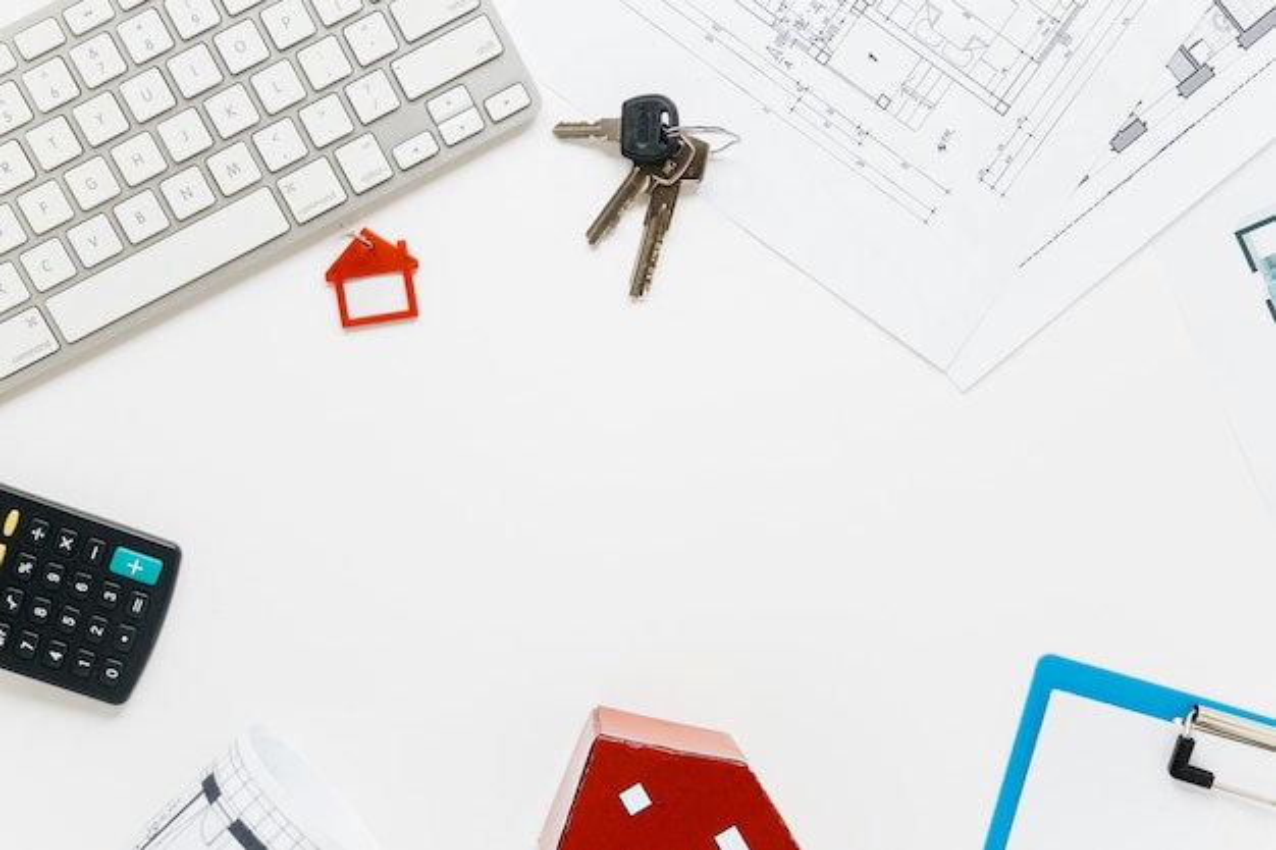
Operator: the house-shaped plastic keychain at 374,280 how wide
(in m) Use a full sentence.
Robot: In reality, the house-shaped plastic keychain at 374,280 is 0.031 meters wide.
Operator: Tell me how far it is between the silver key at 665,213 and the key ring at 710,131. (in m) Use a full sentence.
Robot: The direct distance between the silver key at 665,213 and the key ring at 710,131 works out to 0.033 meters.
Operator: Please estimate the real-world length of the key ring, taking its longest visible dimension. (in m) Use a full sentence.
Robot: From one end to the other, the key ring is roughly 0.028 meters.
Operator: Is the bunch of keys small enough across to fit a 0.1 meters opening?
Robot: Yes.
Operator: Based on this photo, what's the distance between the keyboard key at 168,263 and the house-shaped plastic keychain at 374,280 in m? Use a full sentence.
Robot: From the keyboard key at 168,263 to the house-shaped plastic keychain at 374,280 it is 0.071 meters.
